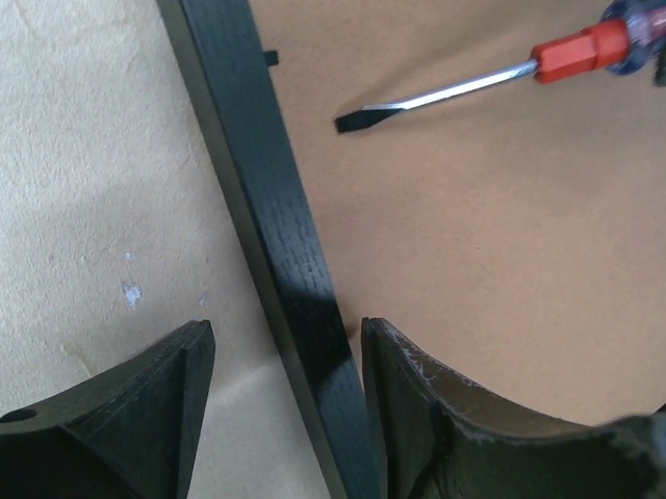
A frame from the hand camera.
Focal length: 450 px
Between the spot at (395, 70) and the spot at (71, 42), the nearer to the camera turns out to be the spot at (71, 42).
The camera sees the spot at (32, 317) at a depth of 12.6 centimetres.
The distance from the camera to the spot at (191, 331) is 12.7 centimetres.
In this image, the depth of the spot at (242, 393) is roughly 16.2 centimetres.
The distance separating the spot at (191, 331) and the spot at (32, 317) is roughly 4.8 centimetres.
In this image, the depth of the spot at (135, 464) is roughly 8.1 centimetres.
